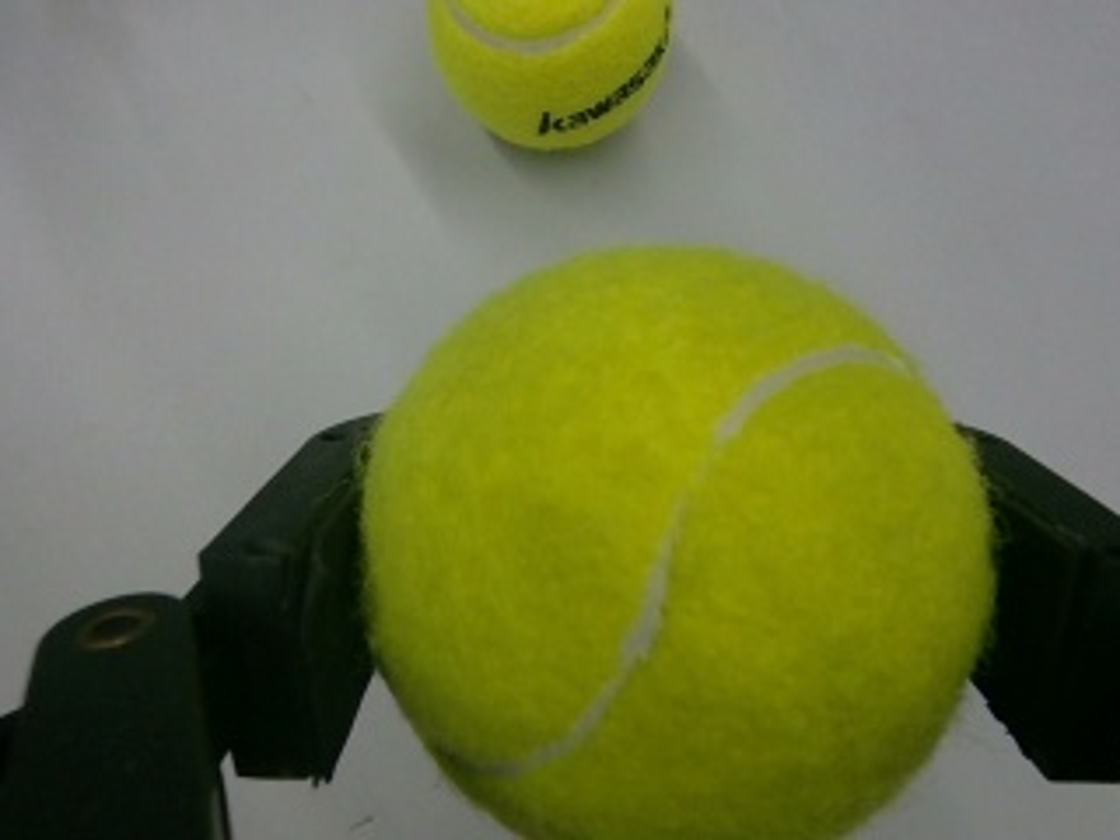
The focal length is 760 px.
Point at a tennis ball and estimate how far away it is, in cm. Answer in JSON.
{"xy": [677, 516], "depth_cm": 6.2}
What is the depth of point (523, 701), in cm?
6.4
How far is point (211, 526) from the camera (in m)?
0.199
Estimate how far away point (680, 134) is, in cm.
23.8
